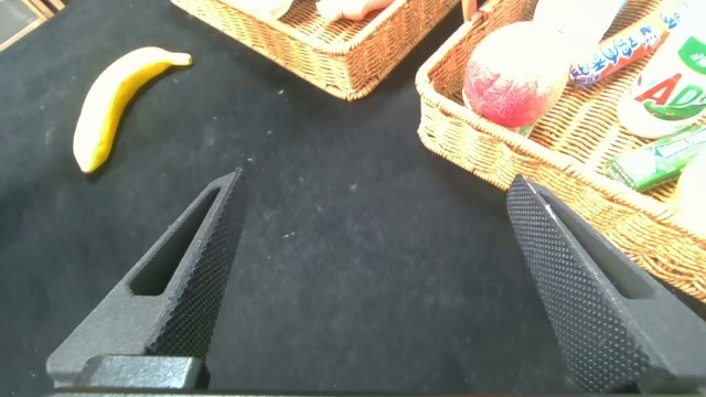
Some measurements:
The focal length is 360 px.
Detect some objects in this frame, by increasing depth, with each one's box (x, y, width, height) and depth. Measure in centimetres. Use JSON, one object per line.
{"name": "red peach", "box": [463, 22, 107, 106], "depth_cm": 22.6}
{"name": "white plastic bottle", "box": [618, 0, 88, 139], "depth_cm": 24.8}
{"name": "green snack package", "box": [606, 126, 100, 66], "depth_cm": 25.4}
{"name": "wicker basket", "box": [417, 0, 289, 302], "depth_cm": 29.7}
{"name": "wicker basket", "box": [172, 0, 287, 100], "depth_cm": 32.8}
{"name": "yellow banana", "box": [73, 47, 119, 126], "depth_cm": 41.3}

